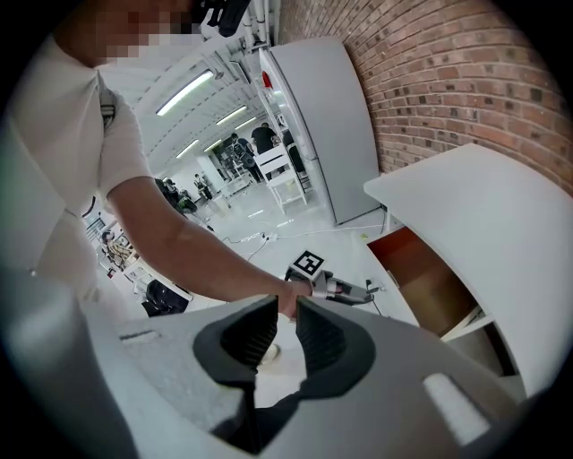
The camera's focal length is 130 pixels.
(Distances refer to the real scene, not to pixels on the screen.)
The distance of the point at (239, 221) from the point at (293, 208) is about 4 feet.
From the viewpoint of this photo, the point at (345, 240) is 4 feet away.
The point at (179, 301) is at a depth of 5 feet.
